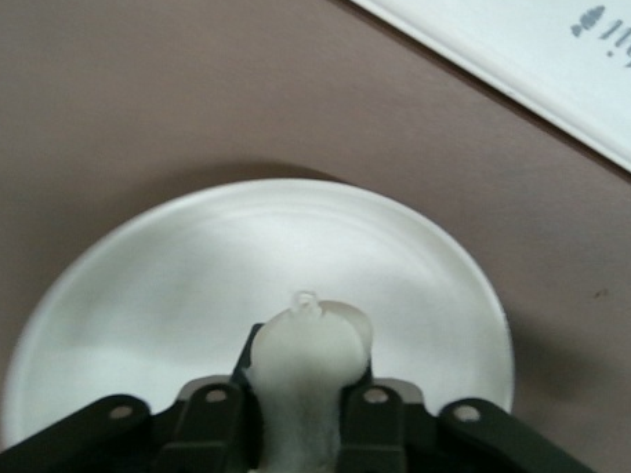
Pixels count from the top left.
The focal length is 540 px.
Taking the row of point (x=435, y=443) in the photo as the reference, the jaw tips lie above it.
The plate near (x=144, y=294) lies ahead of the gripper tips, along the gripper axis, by 4.3 cm.
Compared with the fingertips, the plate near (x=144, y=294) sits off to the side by 6.6 cm left.
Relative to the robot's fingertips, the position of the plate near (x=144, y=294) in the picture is higher.
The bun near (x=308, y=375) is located 4.6 cm from the end effector's fingertips.
